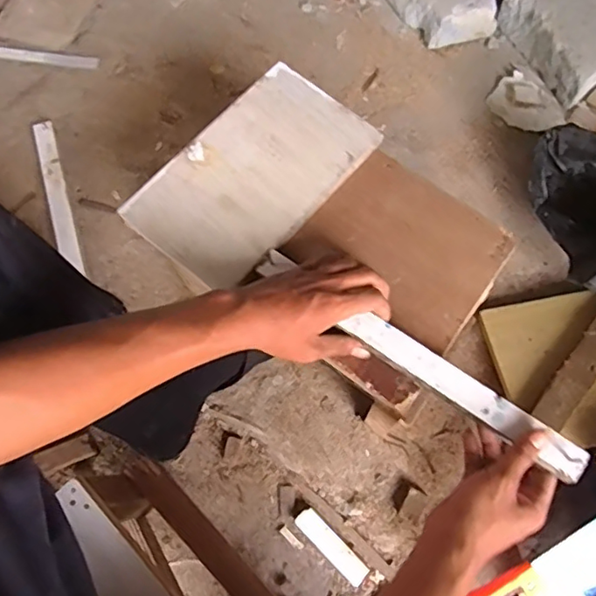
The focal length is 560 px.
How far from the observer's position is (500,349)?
717 mm

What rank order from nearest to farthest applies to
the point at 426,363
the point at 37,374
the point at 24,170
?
1. the point at 37,374
2. the point at 426,363
3. the point at 24,170

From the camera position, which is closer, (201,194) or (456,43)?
(201,194)

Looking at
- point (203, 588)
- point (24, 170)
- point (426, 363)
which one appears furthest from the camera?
point (24, 170)

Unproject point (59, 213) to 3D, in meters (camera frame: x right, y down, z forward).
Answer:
(-0.339, -0.120, 0.822)

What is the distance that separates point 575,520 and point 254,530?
39.5cm

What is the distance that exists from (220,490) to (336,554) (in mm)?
173

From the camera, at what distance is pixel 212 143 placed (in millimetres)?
601

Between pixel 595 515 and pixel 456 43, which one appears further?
pixel 456 43

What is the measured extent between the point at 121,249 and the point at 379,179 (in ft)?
1.353

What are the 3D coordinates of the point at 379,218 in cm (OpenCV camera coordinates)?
(8.7, -8.3, 58.8)

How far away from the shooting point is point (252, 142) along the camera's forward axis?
0.600 meters

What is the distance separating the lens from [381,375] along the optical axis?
527mm

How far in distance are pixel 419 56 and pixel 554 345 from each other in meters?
0.517

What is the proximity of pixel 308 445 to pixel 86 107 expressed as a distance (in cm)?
62.8

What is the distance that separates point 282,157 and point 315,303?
7.63 inches

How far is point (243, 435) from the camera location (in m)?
0.753

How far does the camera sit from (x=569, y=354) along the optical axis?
0.691m

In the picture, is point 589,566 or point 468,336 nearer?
point 589,566

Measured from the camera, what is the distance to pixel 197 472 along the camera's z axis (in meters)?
0.756

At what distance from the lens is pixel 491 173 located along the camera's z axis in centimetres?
83.6

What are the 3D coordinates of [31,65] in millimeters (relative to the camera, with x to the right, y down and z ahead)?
(-430, -375, 940)

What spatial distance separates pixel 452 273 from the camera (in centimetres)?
55.9
